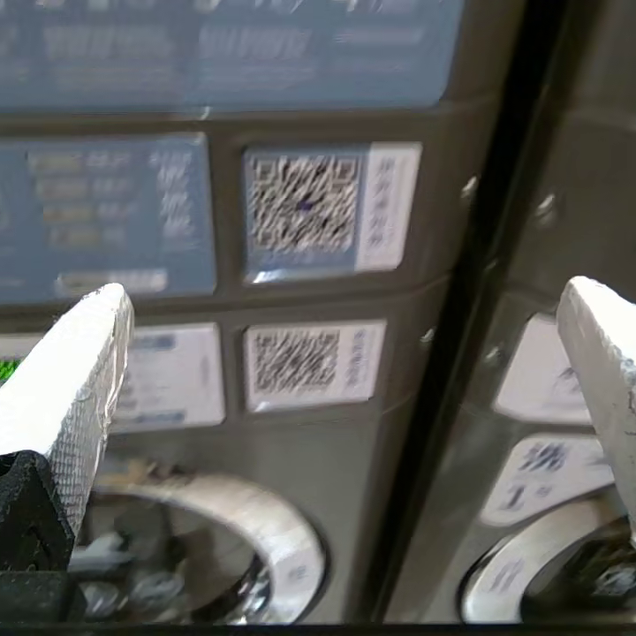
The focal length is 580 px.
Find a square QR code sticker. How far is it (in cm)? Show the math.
Location: (311, 360)
Opposite edges: (246, 369), (379, 361)
Size in the image = √((379 − 246)² + (369 − 361)²) = 133 px
True size ≈ 10.2 cm
Depth = focal length × true size ÷ size in the image = 580 × 10.2 ÷ 133 = 44.5 cm
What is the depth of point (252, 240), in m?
0.348
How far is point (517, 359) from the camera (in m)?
0.442
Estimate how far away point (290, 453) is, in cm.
51.0
